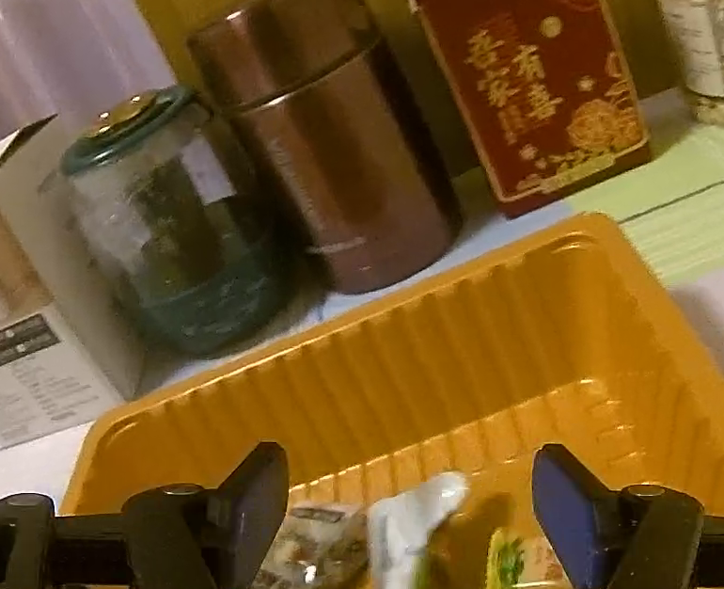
Input: Depth reading at pixel (616, 505)? A rough figure will do. Write numbers in words.
Output: four inches
Input: Please compute the straight-line distance between pixel (332, 572) and pixel (133, 64). A rough figure will do. Write numbers in words.
Output: fifty inches
Input: Give the depth of pixel (332, 572) relative to the camera. A rough figure will do. Write numbers in words.
Output: ten inches
